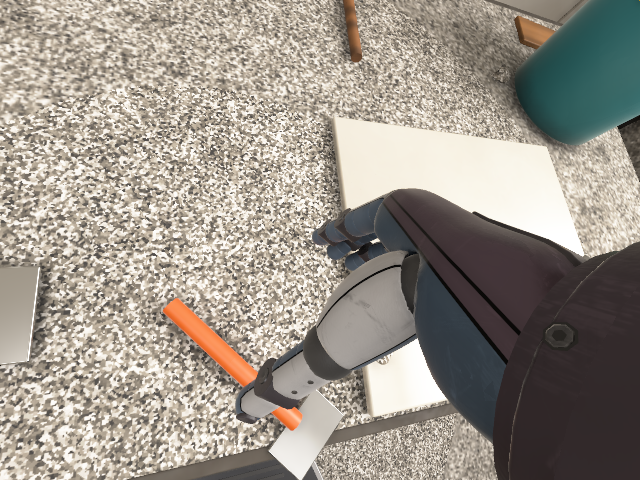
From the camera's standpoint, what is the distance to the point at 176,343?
1.036 ft

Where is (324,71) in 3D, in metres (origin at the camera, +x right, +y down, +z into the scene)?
(0.008, -0.283, 0.487)

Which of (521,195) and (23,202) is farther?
(521,195)

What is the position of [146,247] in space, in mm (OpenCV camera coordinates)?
(-199, 9, 332)

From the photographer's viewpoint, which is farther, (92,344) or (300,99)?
(300,99)

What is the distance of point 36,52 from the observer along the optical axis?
1.153 ft

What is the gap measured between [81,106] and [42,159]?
8.0 centimetres

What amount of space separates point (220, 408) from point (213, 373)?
0.120 ft

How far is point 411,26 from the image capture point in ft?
1.947

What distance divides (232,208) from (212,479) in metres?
0.742

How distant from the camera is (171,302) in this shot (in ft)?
1.009

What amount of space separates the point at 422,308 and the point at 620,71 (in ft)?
2.318

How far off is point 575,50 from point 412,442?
130.6 cm

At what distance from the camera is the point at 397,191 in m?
0.112

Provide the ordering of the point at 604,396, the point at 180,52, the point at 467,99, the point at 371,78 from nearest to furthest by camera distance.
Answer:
1. the point at 604,396
2. the point at 180,52
3. the point at 371,78
4. the point at 467,99

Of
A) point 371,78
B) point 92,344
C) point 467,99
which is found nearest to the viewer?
point 92,344

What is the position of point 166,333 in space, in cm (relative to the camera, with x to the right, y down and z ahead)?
(-16.7, 10.2, 31.5)

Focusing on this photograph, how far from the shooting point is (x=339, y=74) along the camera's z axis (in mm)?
496

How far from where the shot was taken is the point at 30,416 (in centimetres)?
26.5

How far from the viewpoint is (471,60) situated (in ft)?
2.056

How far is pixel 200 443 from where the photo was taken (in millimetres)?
299

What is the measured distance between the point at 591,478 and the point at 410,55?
67.9 cm

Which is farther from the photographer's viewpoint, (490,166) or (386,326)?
(490,166)
